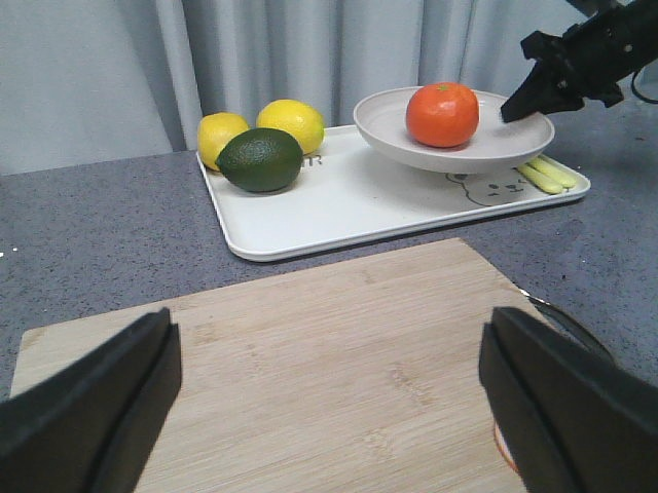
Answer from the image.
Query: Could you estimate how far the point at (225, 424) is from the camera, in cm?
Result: 26.6 cm
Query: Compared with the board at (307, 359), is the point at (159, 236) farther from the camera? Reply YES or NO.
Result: YES
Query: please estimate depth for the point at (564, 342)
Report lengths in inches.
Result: 3.4 in
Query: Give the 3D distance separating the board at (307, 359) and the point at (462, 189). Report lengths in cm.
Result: 29.7 cm
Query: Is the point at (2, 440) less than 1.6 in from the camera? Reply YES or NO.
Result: NO
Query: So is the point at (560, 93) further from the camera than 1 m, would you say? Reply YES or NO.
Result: NO
